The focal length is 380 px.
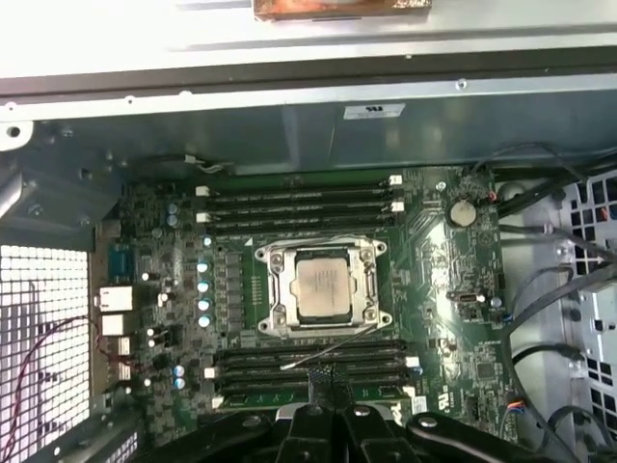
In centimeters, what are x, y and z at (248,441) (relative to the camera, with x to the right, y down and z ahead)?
(-1.5, 5.4, 9.9)

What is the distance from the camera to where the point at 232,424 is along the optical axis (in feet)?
0.343

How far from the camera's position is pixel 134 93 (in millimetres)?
157

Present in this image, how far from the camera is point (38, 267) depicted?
214 millimetres

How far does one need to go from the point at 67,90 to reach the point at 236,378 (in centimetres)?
21.8

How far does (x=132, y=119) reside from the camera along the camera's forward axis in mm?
164

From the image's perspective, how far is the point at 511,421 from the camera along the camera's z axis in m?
0.290

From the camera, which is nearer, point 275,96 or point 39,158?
point 275,96

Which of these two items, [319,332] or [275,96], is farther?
[319,332]

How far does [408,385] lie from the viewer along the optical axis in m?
0.275

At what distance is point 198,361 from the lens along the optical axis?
293mm

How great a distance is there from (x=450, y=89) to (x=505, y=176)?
0.195 metres

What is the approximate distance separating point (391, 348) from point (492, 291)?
0.091m

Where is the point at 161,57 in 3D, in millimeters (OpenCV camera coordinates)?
(-130, -159, 339)

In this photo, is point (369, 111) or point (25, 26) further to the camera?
point (25, 26)

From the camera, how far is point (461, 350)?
0.967 feet

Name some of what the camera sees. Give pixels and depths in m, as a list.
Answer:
- cpu [323,287]: 0.290 m
- board [453,338]: 0.295 m

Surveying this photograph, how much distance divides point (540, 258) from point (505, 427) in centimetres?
13.7
